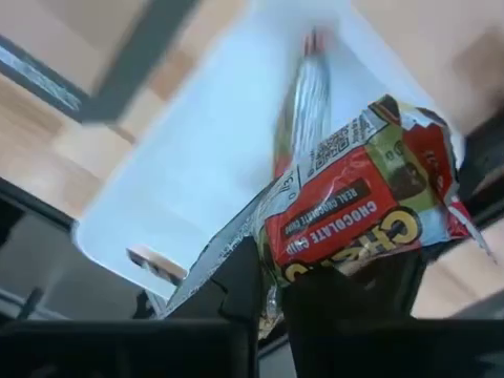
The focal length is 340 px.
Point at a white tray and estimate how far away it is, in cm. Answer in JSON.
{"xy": [194, 173], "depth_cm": 26.7}
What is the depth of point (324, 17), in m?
0.208
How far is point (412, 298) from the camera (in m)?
0.231
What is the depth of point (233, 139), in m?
0.252
